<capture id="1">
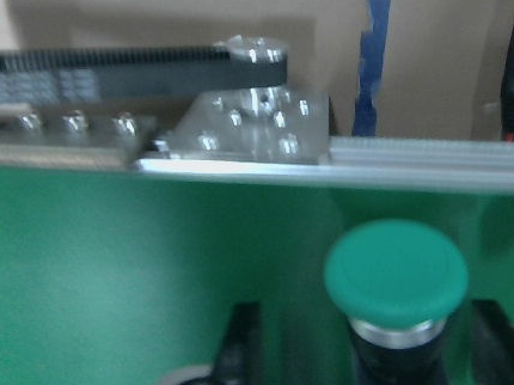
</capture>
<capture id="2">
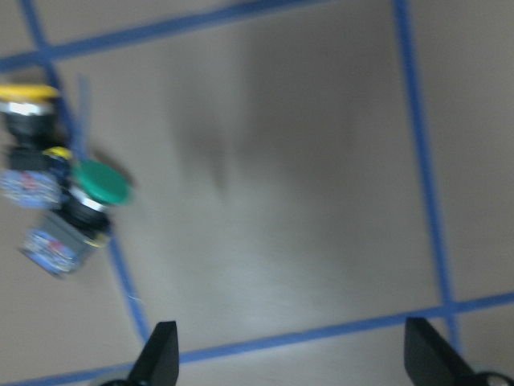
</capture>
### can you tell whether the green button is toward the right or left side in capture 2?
left

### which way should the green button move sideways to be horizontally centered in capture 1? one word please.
left

